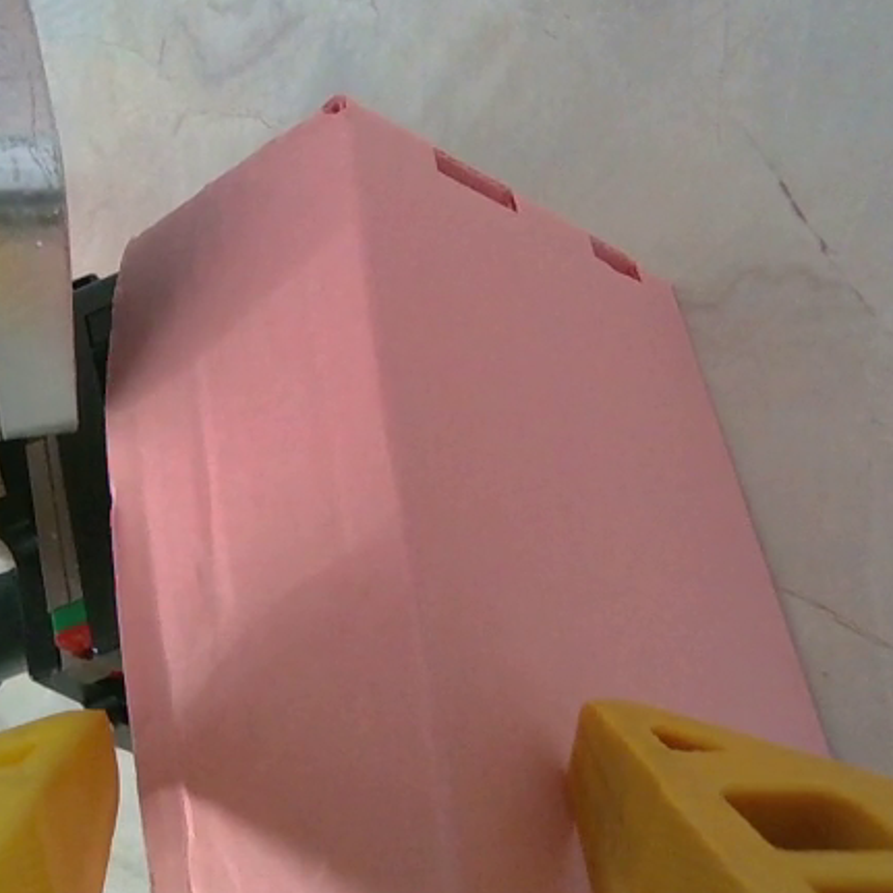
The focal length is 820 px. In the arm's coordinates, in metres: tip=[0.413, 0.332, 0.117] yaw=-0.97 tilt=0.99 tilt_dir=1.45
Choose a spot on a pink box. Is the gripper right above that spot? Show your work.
Pink box: at (431, 510)
Spot straight below the gripper: (341, 753)
Gap right in the image ≈ 0.010 m
Gap up in the image ≈ 0.027 m
Image right, in the arm's axes = (cos(yaw), sin(yaw)) = (cos(-0.97), sin(-0.97)) = (0.565, -0.825)
Image up, in the arm's axes = (-sin(yaw), cos(yaw)) = (0.825, 0.565)
Move = gap right × image right + gap up × image up = 0.010 × (0.565, -0.825) + 0.027 × (0.825, 0.565) = (0.028, 0.007) m
Goal = tip + move = (0.413, 0.332) + (0.028, 0.007) = (0.441, 0.339) m
Length of the move = √(0.028² + 0.007²) = 0.029 m
Lined up (within 0.02 m)? 0.029 ≥ 0.02, so no
